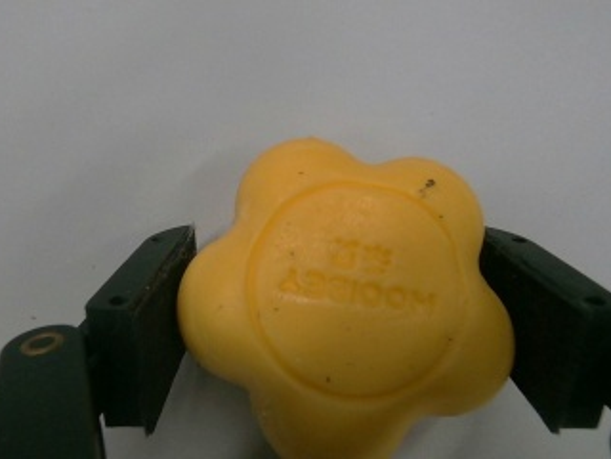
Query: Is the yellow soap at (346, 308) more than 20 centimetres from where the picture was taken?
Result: No.
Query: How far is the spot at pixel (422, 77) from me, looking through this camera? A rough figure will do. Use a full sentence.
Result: The spot at pixel (422, 77) sits 13 centimetres from the camera.
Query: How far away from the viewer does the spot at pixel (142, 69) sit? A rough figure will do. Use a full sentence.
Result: From the viewpoint of this photo, the spot at pixel (142, 69) is 12 centimetres away.
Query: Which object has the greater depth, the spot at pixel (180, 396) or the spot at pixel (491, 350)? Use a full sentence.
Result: Of the two, the spot at pixel (180, 396) and the spot at pixel (491, 350), the farther is the spot at pixel (180, 396).
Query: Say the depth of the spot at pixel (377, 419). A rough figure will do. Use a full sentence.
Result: The distance from the camera to the spot at pixel (377, 419) comes out to 6 centimetres.
